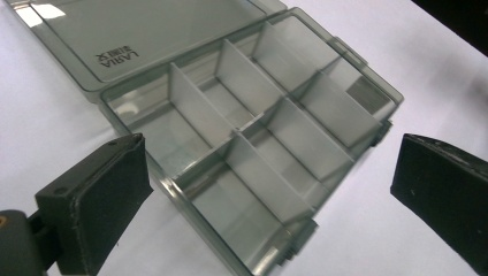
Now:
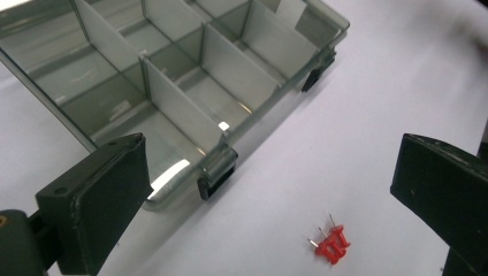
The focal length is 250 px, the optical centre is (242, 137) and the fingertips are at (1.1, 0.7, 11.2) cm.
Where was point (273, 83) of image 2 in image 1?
[345, 157]
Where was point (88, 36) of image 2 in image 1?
[169, 94]
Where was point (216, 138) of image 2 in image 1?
[298, 209]
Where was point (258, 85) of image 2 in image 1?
[324, 152]
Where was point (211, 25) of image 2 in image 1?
[289, 99]
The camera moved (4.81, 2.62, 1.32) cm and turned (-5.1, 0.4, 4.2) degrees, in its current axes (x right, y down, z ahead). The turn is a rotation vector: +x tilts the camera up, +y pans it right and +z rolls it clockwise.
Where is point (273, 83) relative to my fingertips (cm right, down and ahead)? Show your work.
Same point in image 1: (345, 157)
Lens distortion: small
With the camera's turn undone = (345, 157) rotated by (5.1, -0.4, -4.2) degrees = (343, 127)
Shift in x = 343 - 273 = 70 px
Pixels from centre = 343 - 242 = 101 px
Depth = (focal length * move right - pixels from centre * move ahead) / shift = (250 * 4.81 - 101 * 1.32) / 70 = (1202.5 - 133.32) / 70 = 1069.18 / 70 = 15.3 cm
Right of the camera = (x - centre x) * depth / focal length = (273 - 242) * 15.3 / 250 = 1.9 cm
Down from the camera = (y - centre y) * depth / focal length = (83 - 137) * 15.3 / 250 = -3.3 cm
Offset = (right, down, depth) - fingertips = (1.9, -3.3, 15.3) - (1.1, 0.7, 11.2) = (0.8, -4.0, 4.1) cm
Would closing now pinch that exact spot? no
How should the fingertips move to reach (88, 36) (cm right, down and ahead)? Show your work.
Same point in image 1: (169, 94)
Lens distortion: small
With the camera's turn undone = (169, 94) rotated by (5.1, -0.4, -4.2) degrees = (162, 76)
Shift in x = 162 - 88 = 74 px
Pixels from centre = 162 - 242 = -80 px
Depth = (focal length * move right - pixels from centre * move ahead) / shift = (250 * 4.81 - (-80) * 1.32) / 74 = (1202.5 - (-105.6)) / 74 = 1308.1 / 74 = 17.7 cm
Right of the camera ≈ -11.1 cm
Down from the camera ≈ -7.3 cm
Offset = (right, down, depth) - fingertips = (-11.1, -7.3, 17.7) - (1.1, 0.7, 11.2) = (-12.2, -8.0, 6.5) cm
Would closing now pinch that exact spot? no
